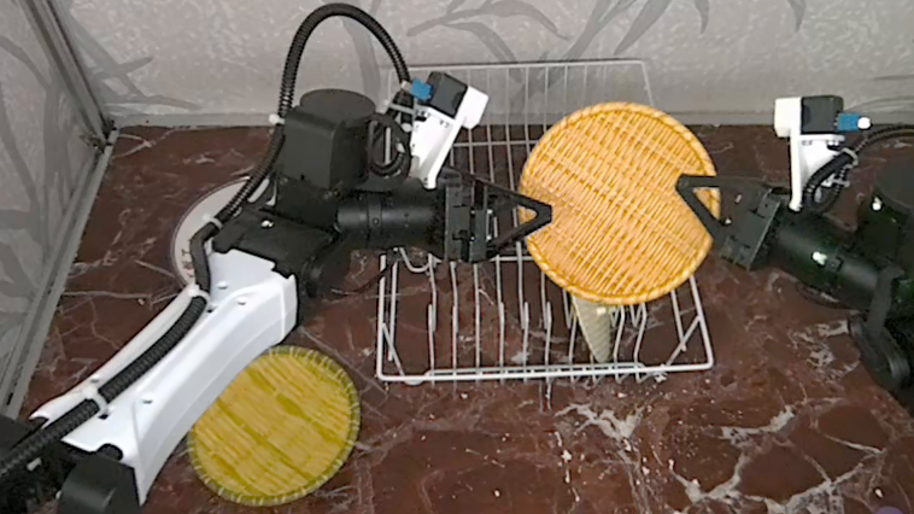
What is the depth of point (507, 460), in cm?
92.8
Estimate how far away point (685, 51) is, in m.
1.197
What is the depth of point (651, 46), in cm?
119.3
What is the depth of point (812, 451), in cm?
93.1
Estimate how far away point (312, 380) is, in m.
0.974
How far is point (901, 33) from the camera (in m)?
1.175
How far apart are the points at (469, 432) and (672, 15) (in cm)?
59.1
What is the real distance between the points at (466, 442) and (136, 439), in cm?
51.6
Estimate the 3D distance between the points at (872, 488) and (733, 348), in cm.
19.8
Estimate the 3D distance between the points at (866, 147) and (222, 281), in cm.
48.8
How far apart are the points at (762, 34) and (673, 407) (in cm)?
52.2
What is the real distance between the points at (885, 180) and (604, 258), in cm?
25.7
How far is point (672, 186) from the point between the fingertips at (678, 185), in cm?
0.6
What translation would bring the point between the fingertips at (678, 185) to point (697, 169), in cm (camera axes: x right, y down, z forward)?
1.5, -1.3, -0.7
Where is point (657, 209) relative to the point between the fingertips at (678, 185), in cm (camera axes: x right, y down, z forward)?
-1.6, 2.1, 0.8
